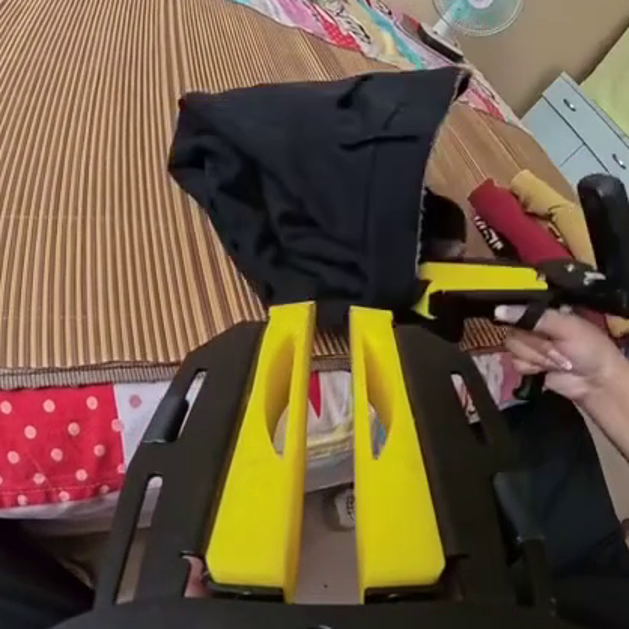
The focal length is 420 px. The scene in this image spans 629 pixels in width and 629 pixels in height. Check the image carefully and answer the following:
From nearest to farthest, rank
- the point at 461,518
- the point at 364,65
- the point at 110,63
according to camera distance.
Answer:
the point at 461,518, the point at 110,63, the point at 364,65

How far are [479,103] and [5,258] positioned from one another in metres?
1.570

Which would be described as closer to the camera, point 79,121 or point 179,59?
point 79,121

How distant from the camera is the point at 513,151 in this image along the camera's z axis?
4.064ft

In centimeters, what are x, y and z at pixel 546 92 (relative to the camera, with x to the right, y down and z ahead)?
(149.9, -145.7, 231.1)

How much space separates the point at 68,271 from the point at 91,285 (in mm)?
24

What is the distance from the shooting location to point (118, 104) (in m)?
0.467

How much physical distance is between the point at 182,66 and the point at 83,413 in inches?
21.14

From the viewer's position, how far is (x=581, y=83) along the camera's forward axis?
2249mm

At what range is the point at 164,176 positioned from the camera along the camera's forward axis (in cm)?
44.0

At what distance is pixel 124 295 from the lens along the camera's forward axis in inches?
13.57

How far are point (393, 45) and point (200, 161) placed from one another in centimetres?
120.6

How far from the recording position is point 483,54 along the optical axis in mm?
2027

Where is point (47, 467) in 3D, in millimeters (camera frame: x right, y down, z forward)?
(-195, 109, 264)

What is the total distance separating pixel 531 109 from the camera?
2.412 metres

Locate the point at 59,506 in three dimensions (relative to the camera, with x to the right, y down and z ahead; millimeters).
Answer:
(-198, 146, 276)

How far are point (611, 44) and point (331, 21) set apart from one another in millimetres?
2315

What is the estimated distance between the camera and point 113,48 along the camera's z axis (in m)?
0.525

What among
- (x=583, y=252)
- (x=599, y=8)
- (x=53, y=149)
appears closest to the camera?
(x=53, y=149)

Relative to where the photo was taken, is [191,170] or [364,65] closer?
[191,170]

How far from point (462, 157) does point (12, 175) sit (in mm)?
951

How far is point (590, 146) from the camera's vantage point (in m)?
2.151

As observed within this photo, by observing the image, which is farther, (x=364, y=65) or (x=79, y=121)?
(x=364, y=65)
